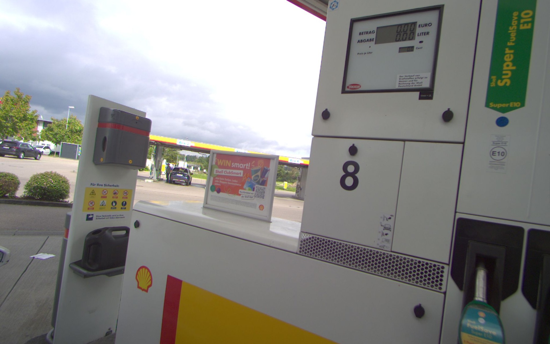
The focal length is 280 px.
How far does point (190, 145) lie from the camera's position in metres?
23.7

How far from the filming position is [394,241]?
10480 millimetres

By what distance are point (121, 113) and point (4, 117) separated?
42.5 metres

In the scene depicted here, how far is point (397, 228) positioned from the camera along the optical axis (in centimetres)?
1624

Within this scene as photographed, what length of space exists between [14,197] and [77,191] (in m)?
5.29

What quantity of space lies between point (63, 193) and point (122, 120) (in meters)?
8.11

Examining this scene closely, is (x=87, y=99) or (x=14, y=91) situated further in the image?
(x=14, y=91)

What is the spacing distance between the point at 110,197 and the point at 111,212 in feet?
16.8

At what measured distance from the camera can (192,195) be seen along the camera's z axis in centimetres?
1755

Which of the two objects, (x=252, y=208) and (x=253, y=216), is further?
(x=252, y=208)

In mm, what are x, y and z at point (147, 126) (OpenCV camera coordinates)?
(-927, -369, 2032)

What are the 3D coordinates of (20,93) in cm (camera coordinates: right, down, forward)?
(-2972, -962, 3287)

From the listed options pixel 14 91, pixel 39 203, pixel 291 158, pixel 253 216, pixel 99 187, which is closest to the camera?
pixel 39 203

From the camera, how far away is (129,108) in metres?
2.15

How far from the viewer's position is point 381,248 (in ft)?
28.6

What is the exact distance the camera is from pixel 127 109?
213cm

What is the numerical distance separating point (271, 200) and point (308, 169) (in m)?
6.74

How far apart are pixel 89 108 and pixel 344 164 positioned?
85.3 feet

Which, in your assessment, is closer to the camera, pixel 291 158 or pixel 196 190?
pixel 196 190

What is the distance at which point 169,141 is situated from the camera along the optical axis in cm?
2338

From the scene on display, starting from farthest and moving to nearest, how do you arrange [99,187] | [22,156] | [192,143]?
[22,156] → [192,143] → [99,187]

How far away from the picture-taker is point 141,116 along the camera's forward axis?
2.23 metres

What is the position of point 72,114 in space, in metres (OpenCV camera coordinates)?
(-35.10, -10.79, 48.64)
